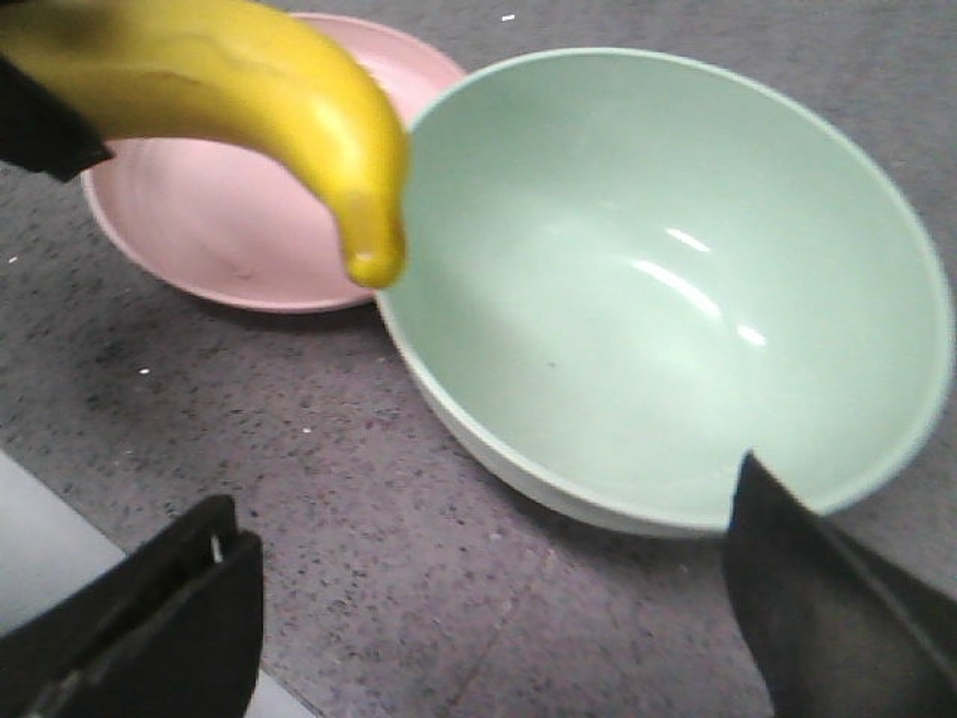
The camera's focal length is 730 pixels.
Tell me how far the end effector's fingertips are from the green bowl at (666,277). [inches] -> 9.9
In the gripper's own coordinates, how far up or down is the banana from its approach axis? [inches] Use signs: + is up. -> 2.7
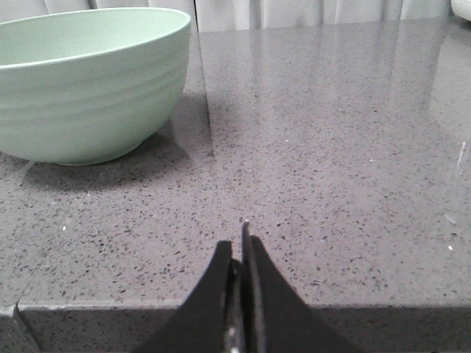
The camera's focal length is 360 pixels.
Tell me how far the end effector's fingertips are from the green bowl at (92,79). [inches] -> 6.1
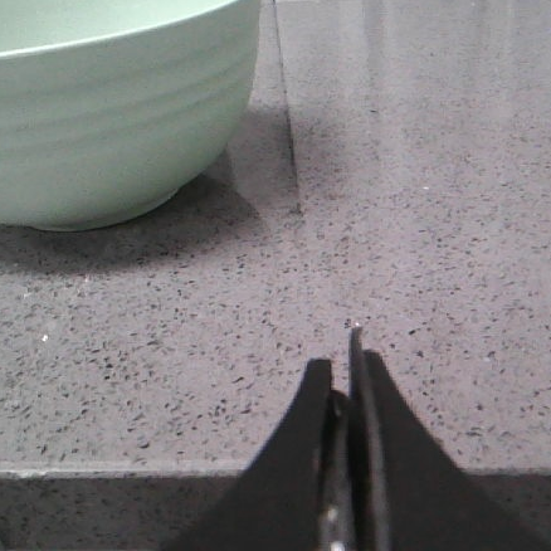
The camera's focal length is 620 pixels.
Tell me how far the end effector's fingertips are from the green bowl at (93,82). [inches] -> 6.1
